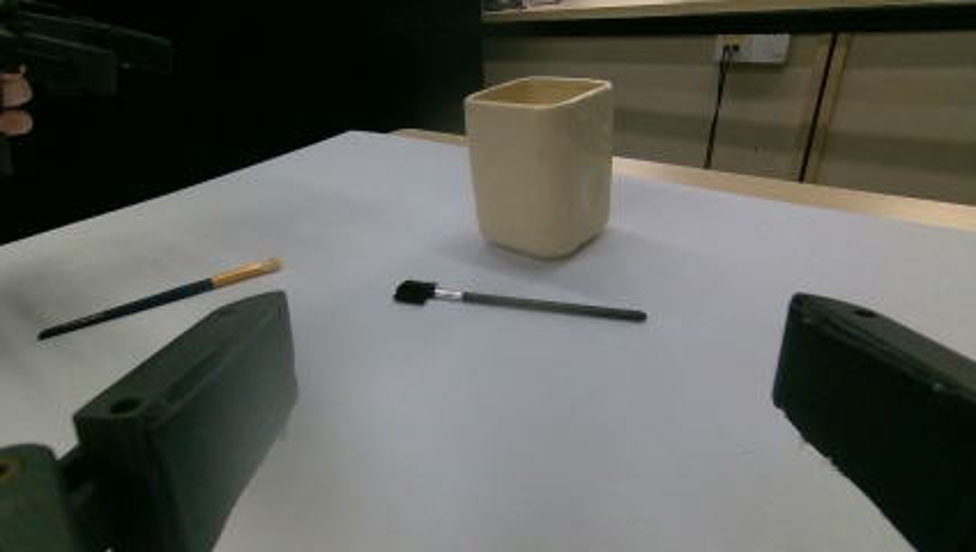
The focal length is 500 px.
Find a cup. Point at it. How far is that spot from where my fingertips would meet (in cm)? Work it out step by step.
Where the fingertips would meet: pixel (526, 313), depth ~ 11.2 cm
Cup: pixel (537, 166), depth ~ 31.6 cm
Forward = object depth - fingertip depth = 31.6 - 11.2 = 20.4 cm
Right of the fingertips ~ 2.3 cm
Down from the fingertips ~ -7.8 cm
Distance = sqrt(forward**2 + right**2 + down**2) = sqrt(20.4**2 + 2.3**2 + (-7.8)**2) = 22.0 cm
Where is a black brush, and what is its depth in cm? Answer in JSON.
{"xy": [519, 302], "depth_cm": 31.4}
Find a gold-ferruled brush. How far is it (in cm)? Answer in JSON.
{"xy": [162, 297], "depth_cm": 36.0}
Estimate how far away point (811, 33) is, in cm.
92.0
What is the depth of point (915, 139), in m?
1.177
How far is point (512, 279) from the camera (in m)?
0.344
